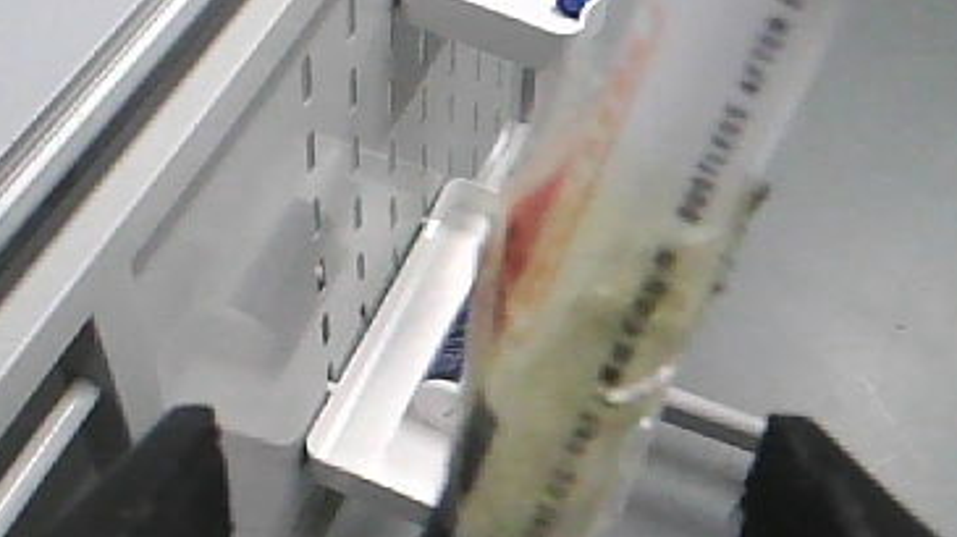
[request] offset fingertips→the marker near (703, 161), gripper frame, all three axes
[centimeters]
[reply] The three-part move needed to put the fingertips on the marker near (703, 161) is 1.8 centimetres to the right, 3.2 centimetres up and 0.2 centimetres forward.
